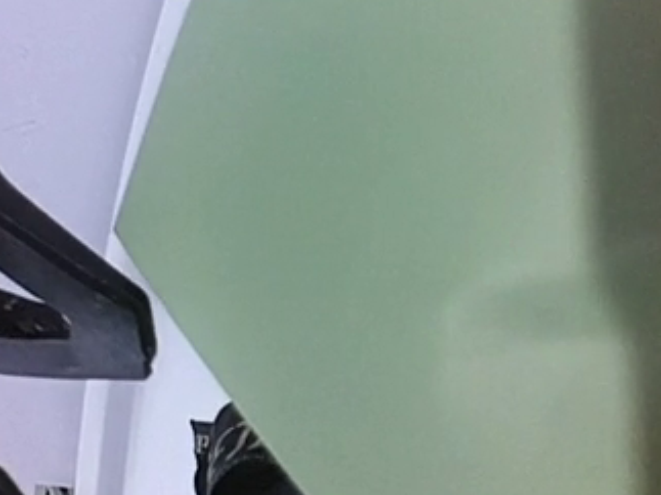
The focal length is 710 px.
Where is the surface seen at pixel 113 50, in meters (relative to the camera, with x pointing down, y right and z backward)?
(-0.183, -0.210, -0.633)

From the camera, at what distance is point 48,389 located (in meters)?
0.627

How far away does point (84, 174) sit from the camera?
0.630 m

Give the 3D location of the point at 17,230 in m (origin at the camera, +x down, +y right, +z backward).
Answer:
(-0.002, -0.052, -0.109)

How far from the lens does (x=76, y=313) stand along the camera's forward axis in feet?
0.374

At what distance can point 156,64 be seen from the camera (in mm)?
616

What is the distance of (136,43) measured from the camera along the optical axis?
25.36 inches

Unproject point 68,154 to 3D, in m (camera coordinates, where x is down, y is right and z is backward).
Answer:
(-0.082, -0.244, -0.621)

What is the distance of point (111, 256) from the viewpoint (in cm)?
61.4

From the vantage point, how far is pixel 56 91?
1.997 ft

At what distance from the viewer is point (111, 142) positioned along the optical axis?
0.641 metres

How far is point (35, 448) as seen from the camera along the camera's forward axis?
2.051 feet
